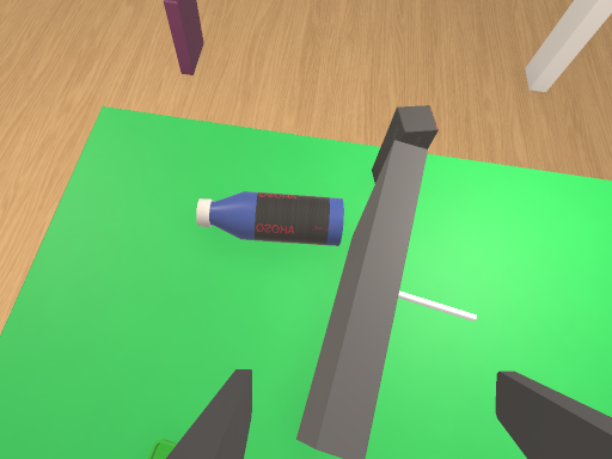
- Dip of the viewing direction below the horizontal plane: 64°
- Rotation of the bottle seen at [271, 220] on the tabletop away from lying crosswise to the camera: 2°
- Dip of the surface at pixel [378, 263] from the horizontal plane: 0°
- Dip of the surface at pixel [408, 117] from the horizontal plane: 1°
